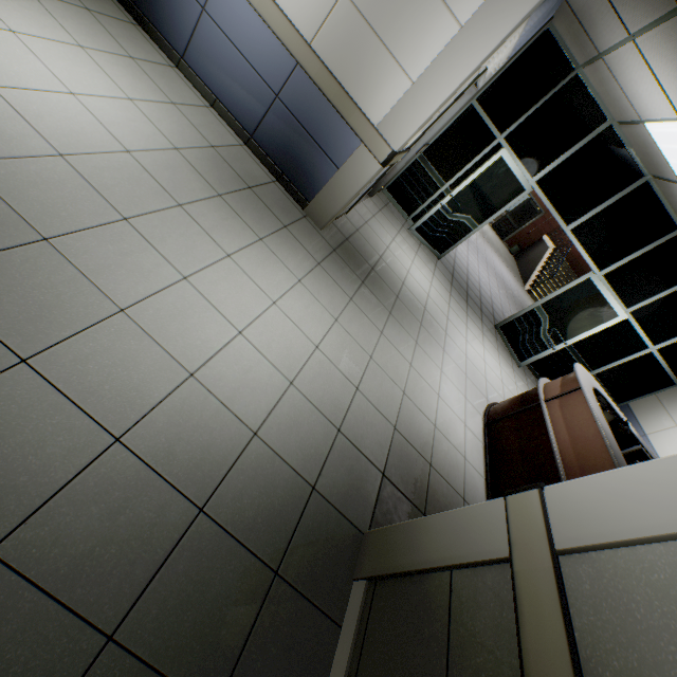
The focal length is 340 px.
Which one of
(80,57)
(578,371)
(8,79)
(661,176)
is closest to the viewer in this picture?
(8,79)

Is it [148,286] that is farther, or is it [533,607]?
[148,286]

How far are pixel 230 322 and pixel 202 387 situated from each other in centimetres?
55

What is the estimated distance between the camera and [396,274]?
4.91 metres

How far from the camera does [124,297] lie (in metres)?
1.88

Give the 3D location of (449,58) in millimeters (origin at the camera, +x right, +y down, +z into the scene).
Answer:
(932, -2360, 2855)

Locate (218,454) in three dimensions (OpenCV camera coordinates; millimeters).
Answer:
(-636, 613, 1792)

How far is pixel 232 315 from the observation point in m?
2.35

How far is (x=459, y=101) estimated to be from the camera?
4875 mm

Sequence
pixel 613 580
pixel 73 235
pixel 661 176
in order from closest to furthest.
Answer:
pixel 613 580 < pixel 73 235 < pixel 661 176

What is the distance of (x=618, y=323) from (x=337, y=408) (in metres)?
6.75

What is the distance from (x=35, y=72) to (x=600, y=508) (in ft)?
13.1

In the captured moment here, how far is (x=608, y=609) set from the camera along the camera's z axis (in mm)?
1107

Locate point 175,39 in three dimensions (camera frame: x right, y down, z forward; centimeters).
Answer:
(-167, -306, 347)

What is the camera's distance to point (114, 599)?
49.3 inches

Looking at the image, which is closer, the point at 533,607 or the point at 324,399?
the point at 533,607

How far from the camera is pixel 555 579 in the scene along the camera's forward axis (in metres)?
1.23

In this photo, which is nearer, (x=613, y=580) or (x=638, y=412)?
(x=613, y=580)

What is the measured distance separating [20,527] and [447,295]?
6044 millimetres

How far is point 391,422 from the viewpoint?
3.00m

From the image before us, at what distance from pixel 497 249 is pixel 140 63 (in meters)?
15.0

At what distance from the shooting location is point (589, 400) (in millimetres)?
3406

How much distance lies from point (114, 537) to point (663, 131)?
6.41 meters
